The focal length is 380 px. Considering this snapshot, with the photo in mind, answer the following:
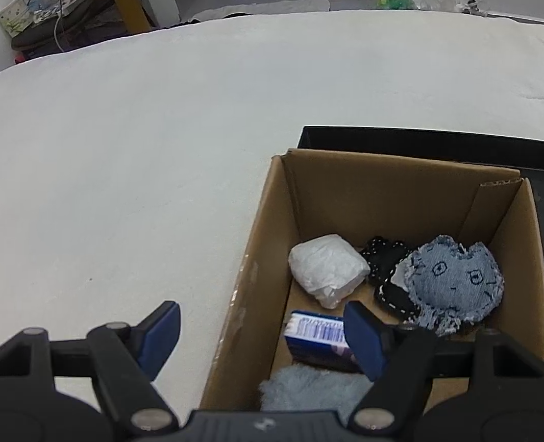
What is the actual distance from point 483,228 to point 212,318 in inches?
8.19

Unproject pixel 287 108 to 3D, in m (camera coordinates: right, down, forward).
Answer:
(0.018, -0.128, 0.421)

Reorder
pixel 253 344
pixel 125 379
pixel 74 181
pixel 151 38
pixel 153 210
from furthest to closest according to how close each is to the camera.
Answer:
1. pixel 151 38
2. pixel 74 181
3. pixel 153 210
4. pixel 253 344
5. pixel 125 379

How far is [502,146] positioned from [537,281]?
18.3cm

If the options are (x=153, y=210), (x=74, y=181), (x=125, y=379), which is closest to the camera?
(x=125, y=379)

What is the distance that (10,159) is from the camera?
19.38 inches

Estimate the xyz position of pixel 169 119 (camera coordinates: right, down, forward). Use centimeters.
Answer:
(-12.8, -12.7, 45.2)

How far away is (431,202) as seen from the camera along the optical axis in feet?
0.732

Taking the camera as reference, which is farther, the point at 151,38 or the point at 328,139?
the point at 151,38

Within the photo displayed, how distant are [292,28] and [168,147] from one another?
0.294 meters

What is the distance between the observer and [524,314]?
0.535ft

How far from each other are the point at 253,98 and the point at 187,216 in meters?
0.182

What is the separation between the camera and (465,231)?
234 mm

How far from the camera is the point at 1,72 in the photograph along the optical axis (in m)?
0.790

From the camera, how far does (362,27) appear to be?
51.6 centimetres

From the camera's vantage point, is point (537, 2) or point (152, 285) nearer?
point (152, 285)

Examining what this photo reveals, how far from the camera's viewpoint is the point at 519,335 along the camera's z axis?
0.163 meters

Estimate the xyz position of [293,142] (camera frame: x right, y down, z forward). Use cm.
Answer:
(2.2, -8.0, 38.5)

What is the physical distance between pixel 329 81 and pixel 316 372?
362 mm

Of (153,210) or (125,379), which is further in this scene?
(153,210)

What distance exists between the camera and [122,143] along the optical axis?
1.456 feet

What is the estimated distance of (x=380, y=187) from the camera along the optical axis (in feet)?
0.740

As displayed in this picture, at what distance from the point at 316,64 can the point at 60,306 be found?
417mm
